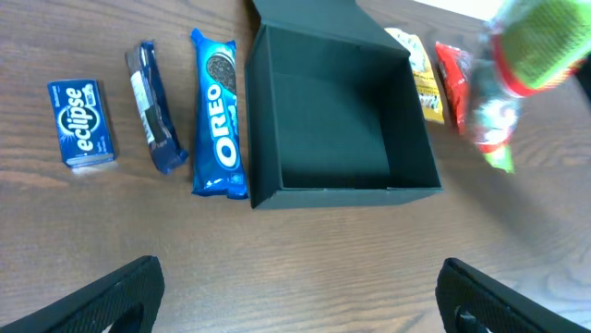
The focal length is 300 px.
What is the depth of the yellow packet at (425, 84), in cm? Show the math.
True span ≈ 17.0 cm
Edges: (400, 29), (442, 122)
Span in pixels = sqrt((442 - 400)^2 + (122 - 29)^2) = 102 px
Depth = focal length * true span / span in pixels = 300 * 17.0 / 102 = 50.0 cm
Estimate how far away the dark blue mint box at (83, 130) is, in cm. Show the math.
True span ≈ 8.0 cm
Edges: (73, 79), (90, 163)
Span in pixels = sqrt((90 - 73)^2 + (163 - 79)^2) = 86 px
Depth = focal length * true span / span in pixels = 300 * 8.0 / 86 = 27.9 cm
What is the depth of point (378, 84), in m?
0.440
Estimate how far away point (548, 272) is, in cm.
48.1
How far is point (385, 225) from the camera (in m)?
0.386
